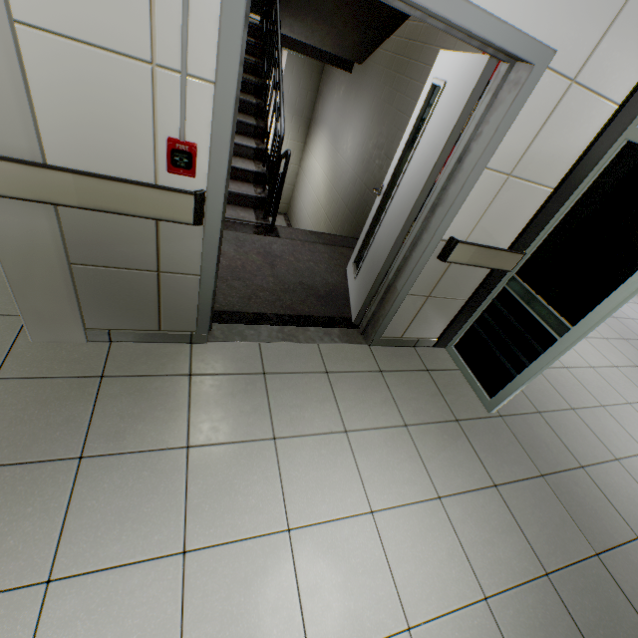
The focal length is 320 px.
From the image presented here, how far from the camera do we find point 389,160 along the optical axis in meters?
4.16

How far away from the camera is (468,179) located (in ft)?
6.37

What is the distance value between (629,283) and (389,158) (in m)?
3.09

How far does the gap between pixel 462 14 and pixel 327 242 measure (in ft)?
9.30

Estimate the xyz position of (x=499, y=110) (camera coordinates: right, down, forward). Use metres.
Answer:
(0.99, -1.14, 1.75)

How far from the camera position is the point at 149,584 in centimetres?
136

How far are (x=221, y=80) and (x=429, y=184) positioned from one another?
1.46 meters

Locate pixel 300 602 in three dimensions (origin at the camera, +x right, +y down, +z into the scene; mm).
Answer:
(-85, 1300, 1462)

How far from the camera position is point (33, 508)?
4.66 ft

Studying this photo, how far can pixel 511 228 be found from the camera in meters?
2.34

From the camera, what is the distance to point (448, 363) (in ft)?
10.1

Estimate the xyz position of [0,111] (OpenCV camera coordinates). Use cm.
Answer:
(-121, -79, 121)

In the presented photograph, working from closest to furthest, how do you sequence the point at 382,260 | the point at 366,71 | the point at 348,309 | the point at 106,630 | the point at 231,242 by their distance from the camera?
the point at 106,630
the point at 382,260
the point at 348,309
the point at 231,242
the point at 366,71

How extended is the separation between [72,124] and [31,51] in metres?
0.23

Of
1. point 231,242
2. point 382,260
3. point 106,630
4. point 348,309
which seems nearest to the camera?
point 106,630

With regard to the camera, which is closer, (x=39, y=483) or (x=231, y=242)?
(x=39, y=483)

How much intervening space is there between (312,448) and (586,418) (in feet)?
9.36

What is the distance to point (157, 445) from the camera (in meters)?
1.76

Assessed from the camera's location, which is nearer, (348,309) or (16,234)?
(16,234)

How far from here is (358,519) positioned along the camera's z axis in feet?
5.89

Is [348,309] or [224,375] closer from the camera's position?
[224,375]

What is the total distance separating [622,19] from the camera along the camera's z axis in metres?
1.55

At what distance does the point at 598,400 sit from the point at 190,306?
13.6 feet
